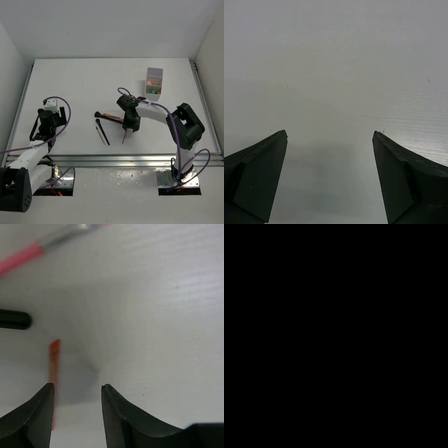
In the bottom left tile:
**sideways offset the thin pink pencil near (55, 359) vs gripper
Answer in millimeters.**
left by 16

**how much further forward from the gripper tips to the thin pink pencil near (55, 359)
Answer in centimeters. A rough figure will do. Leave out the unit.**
2

